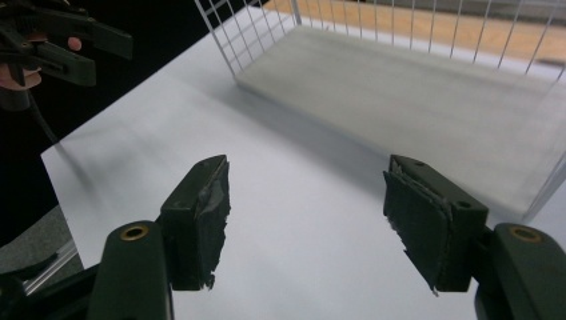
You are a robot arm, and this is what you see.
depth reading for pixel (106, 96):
42.6 in
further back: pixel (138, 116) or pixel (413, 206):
pixel (138, 116)
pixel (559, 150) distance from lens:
9.5 in
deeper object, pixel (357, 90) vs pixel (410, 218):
pixel (357, 90)
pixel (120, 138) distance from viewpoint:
18.2 in
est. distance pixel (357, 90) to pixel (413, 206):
11.4 in
